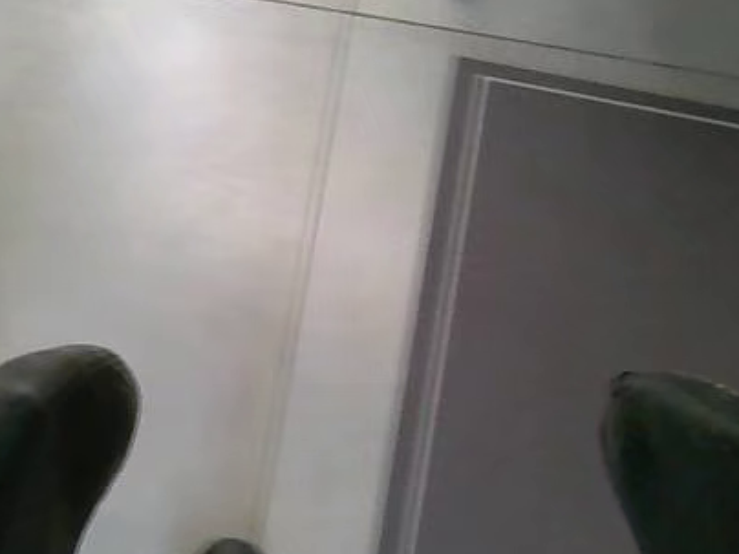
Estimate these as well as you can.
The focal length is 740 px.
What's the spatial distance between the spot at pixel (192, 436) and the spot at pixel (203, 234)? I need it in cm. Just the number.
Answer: 18.5
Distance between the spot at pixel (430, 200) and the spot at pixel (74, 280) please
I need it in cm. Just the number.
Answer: 33.9
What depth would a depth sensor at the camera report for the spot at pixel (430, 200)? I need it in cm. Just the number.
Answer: 71.3
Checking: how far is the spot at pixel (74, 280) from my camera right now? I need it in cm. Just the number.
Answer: 66.1
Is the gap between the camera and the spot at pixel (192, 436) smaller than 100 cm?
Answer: yes
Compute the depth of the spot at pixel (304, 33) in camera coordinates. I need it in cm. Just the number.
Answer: 74.0
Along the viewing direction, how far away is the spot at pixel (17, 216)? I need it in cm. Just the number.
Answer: 67.0
